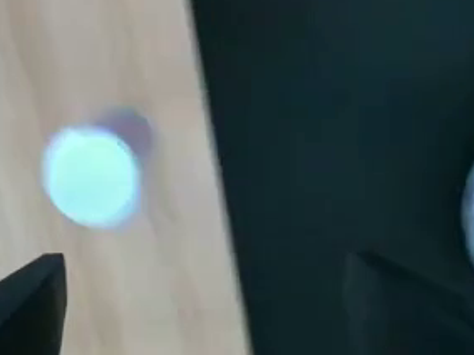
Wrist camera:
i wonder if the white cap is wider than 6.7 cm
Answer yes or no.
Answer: No
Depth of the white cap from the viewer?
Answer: 15.4 cm
